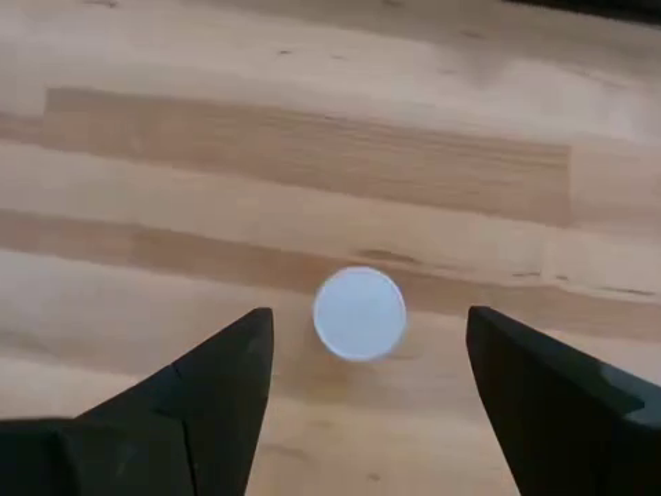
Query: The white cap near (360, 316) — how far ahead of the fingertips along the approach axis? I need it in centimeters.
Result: 1.4 cm.
